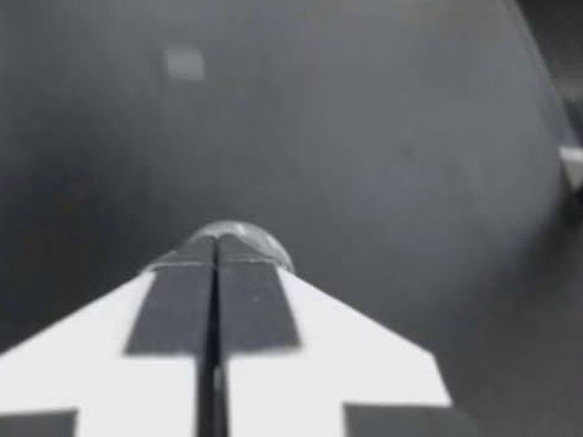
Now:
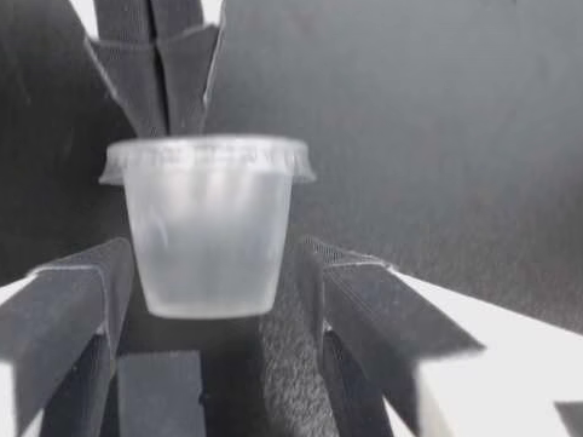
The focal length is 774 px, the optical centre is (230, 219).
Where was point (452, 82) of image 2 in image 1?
[377, 204]
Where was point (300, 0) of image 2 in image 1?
[288, 161]
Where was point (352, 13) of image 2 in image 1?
[317, 168]
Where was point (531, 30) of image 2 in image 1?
[423, 175]
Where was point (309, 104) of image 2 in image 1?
[295, 217]
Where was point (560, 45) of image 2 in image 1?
[440, 183]
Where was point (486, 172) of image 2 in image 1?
[398, 252]
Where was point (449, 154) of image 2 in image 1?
[376, 243]
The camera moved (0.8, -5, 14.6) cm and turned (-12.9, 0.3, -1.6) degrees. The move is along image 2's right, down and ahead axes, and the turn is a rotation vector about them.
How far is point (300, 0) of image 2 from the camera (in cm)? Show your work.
Same point in image 1: (288, 161)
Lens distortion: small
With the camera's turn undone = (288, 161) rotated by (12.9, -0.3, 1.6) degrees = (291, -19)
Shift in y = -19 − 0 = -19 px
Pixels from centre = -19 − 219 = -238 px
Depth = (focal length × move down − pixels from centre × move ahead) / shift = (774 × (-5) − (-238) × 14.6) / (-19) = (-3870 − (-3474.8)) / (-19) = -395.2 / (-19) = 20.8 cm
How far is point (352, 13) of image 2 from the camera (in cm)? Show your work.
Same point in image 1: (317, 168)
Lens distortion: small
With the camera's turn undone = (317, 168) rotated by (12.9, -0.3, 1.6) degrees = (320, -10)
Shift in x = 320 − 352 = -32 px
Pixels from centre = 320 − 230 = 90 px
Depth = (focal length × move right − pixels from centre × move ahead) / shift = (774 × 0.8 − 90 × 14.6) / (-32) = (619.2 − 1314) / (-32) = -694.8 / (-32) = 21.7 cm
